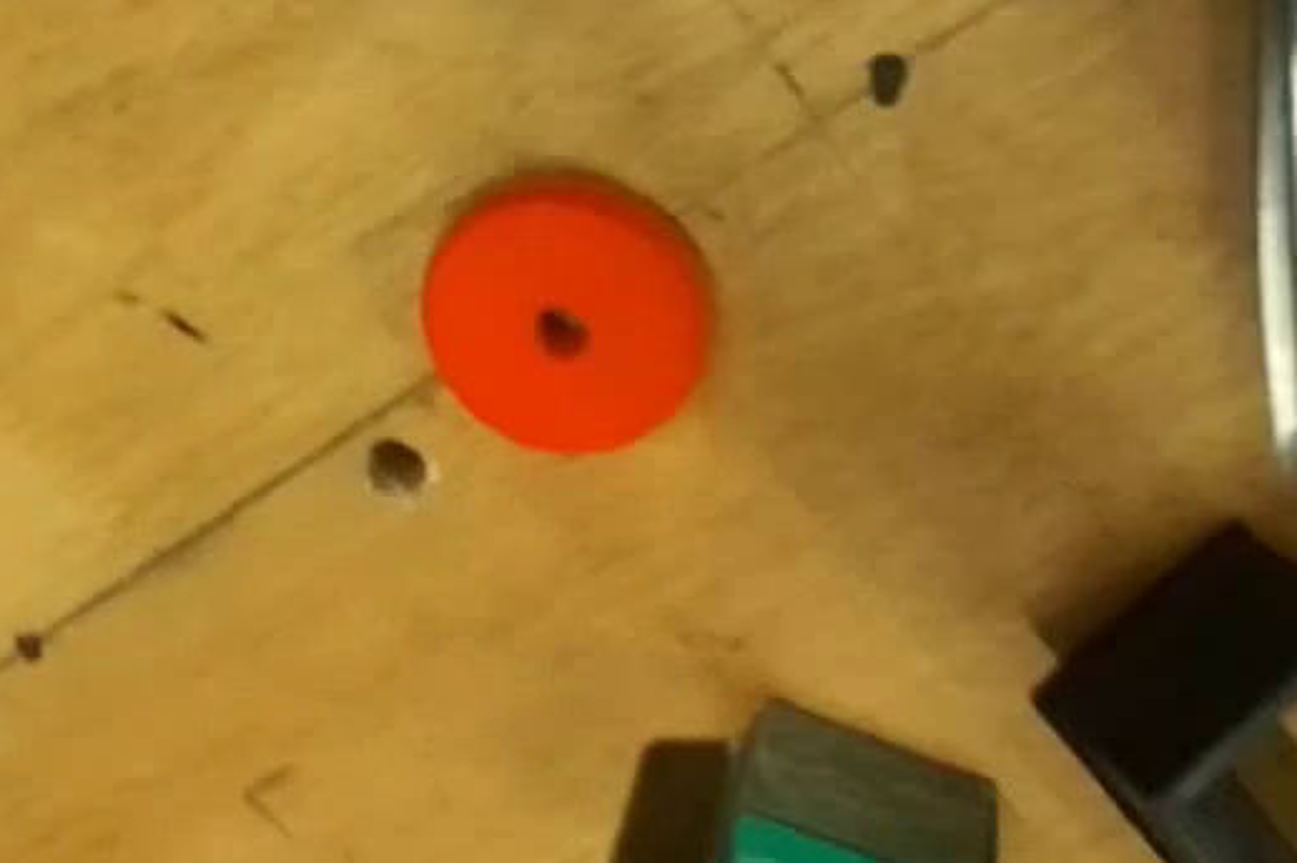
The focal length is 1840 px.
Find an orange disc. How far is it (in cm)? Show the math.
Position in the image: (568, 284)
Opposite edges: (422, 316), (711, 316)
Span in pixels = 711 − 422 = 289 px
Actual span ≈ 3.7 cm
Depth = focal length × actual span / span in pixels = 1840 × 3.7 / 289 = 23.6 cm
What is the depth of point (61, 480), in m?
0.266
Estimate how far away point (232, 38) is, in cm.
22.8
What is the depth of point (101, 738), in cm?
29.2
